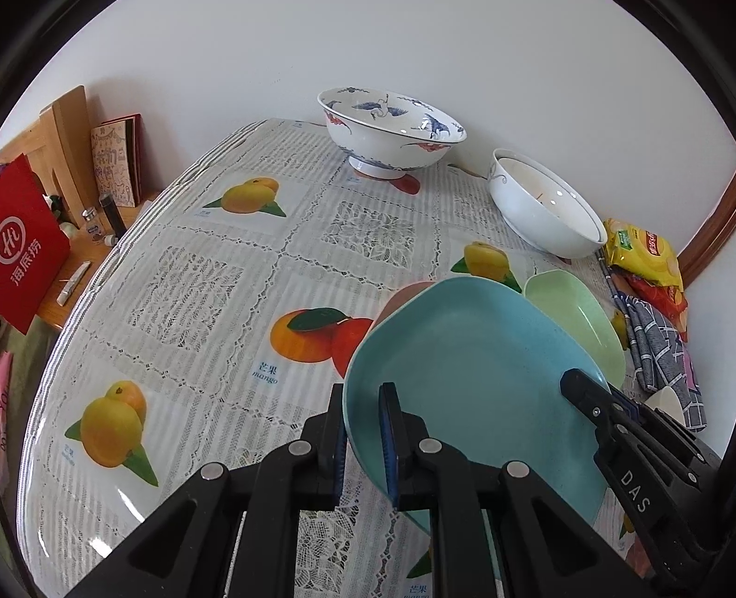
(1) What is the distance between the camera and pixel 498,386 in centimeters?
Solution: Roughly 15.0 centimetres from the viewpoint.
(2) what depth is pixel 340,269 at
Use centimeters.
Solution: I'd estimate 22.9 centimetres.
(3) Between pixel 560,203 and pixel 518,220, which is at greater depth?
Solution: Pixel 560,203 is the more distant one.
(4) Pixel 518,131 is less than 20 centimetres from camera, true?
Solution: no
